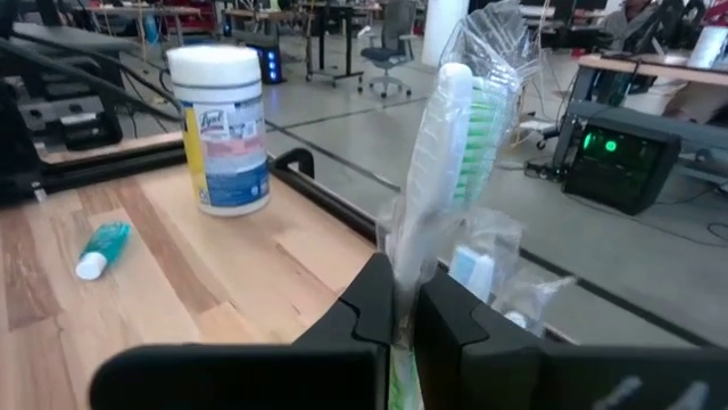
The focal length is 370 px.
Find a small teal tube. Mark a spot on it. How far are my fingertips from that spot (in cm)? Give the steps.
Where the fingertips would meet: at (400, 269), depth: about 10.9 cm
Small teal tube: at (105, 246), depth: about 42.3 cm
Ahead = object depth - fingertip depth = 42.3 - 10.9 = 31.4 cm
Right of the fingertips: about -30.9 cm
Down from the fingertips: about 2.7 cm
Total distance = sqrt(ahead^2 + right^2 + down^2) = sqrt(31.4^2 + (-30.9)^2 + 2.7^2) = 44.1 cm
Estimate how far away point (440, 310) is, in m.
0.071
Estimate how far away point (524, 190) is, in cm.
263.2
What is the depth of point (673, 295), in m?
1.724
